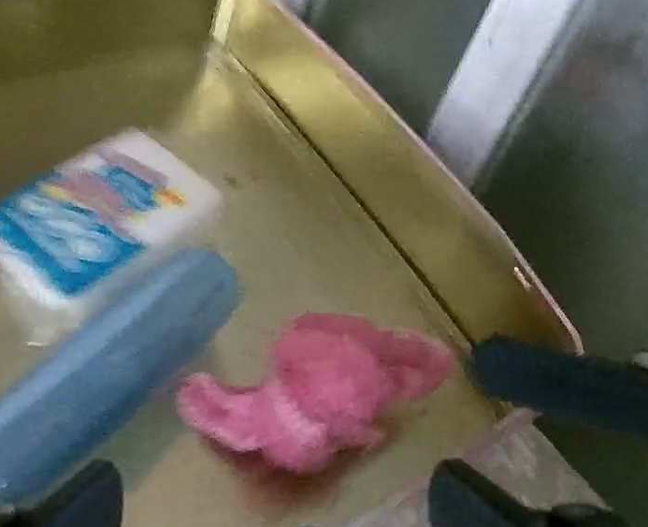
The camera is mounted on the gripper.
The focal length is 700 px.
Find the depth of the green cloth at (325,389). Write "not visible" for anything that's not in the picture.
not visible
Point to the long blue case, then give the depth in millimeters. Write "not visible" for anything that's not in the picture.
(90,378), 224 mm
